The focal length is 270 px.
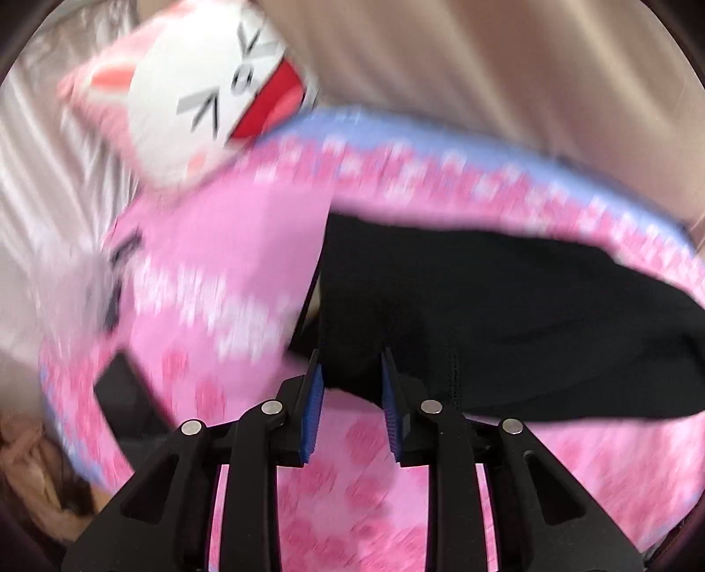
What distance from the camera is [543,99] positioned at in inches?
10.08

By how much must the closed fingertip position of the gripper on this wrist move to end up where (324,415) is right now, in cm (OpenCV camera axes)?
(-2.1, 6.7, 6.6)

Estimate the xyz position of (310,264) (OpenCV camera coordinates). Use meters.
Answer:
(-0.041, -0.022, 0.274)

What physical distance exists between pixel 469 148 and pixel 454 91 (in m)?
0.102

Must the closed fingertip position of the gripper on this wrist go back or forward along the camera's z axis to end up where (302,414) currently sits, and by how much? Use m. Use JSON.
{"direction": "back", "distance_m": 0.054}

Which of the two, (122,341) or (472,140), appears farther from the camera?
(472,140)

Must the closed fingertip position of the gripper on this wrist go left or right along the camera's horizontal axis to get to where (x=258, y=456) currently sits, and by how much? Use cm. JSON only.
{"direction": "left", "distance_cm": 2.3}

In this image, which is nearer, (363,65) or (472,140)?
(363,65)

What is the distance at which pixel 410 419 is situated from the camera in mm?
73

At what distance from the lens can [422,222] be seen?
297 mm

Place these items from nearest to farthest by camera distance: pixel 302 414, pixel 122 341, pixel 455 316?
pixel 302 414 < pixel 455 316 < pixel 122 341

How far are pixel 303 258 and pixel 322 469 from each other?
20.2 cm

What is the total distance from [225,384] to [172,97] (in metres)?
0.379

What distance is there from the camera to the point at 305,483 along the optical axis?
0.546 feet

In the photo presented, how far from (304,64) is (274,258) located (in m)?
0.385

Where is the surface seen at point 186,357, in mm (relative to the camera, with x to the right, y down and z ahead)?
(-162, 71, 226)

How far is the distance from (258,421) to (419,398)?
52 millimetres

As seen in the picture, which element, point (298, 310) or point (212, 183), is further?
point (212, 183)

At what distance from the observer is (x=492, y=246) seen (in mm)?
251

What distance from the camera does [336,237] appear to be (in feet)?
0.803

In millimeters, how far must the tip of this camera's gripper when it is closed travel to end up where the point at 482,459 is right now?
81

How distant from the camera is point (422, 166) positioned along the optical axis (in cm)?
35.5

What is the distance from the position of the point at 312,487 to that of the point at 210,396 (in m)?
0.118

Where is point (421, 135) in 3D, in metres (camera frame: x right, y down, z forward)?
(0.122, -0.258, 0.402)

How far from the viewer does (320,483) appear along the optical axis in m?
0.166

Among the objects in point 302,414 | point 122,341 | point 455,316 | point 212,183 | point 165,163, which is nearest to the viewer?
point 302,414

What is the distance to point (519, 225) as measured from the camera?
288 millimetres
